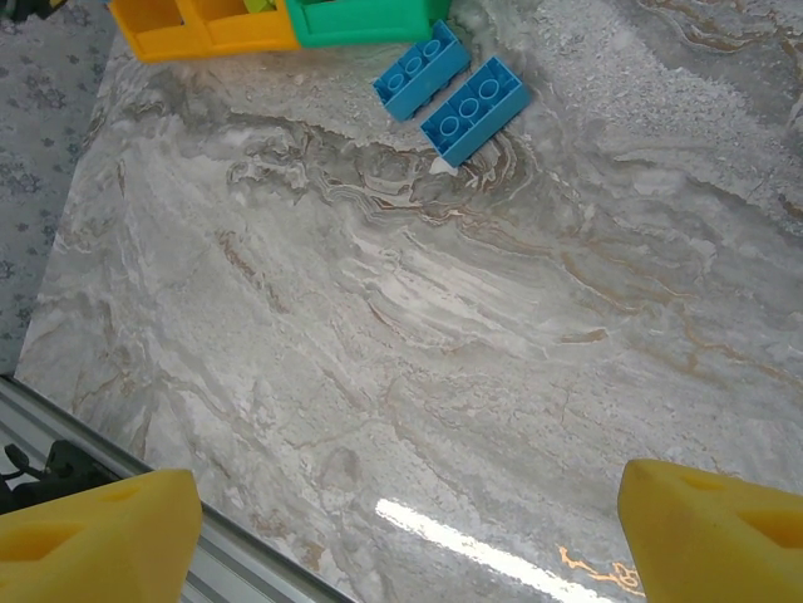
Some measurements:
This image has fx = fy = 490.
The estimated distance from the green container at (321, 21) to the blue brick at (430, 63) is four inches.
